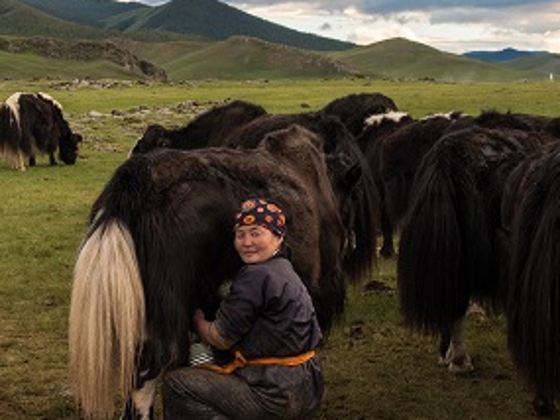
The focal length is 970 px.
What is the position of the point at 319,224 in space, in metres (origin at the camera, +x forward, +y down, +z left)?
(6.66, 0.10, -0.25)

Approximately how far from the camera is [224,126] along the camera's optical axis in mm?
12283

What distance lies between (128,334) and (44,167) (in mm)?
17708

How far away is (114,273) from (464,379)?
11.0 feet

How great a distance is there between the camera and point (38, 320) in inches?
349

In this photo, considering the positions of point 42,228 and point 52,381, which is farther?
point 42,228

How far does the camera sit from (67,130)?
22939 mm

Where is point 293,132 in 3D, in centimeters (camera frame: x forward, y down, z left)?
(725, -57, -9)

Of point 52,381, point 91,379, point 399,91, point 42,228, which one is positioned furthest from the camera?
point 399,91

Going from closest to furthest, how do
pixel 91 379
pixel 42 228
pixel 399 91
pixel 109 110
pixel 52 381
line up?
pixel 91 379 < pixel 52 381 < pixel 42 228 < pixel 109 110 < pixel 399 91

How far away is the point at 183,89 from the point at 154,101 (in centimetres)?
1229

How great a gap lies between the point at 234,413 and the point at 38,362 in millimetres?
2667

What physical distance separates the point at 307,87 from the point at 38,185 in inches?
1415

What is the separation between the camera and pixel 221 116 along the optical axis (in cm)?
1242

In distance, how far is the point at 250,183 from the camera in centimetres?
594

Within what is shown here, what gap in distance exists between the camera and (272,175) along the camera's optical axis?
6154 millimetres

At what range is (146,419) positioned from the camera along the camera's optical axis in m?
5.57

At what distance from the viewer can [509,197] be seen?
23.2 feet

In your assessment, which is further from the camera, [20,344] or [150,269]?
[20,344]

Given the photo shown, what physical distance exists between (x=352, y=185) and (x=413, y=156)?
3.09 meters

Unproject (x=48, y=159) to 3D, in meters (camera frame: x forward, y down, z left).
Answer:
(24.15, -1.26, 5.87)

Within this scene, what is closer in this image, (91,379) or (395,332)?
(91,379)

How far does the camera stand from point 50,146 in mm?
22381
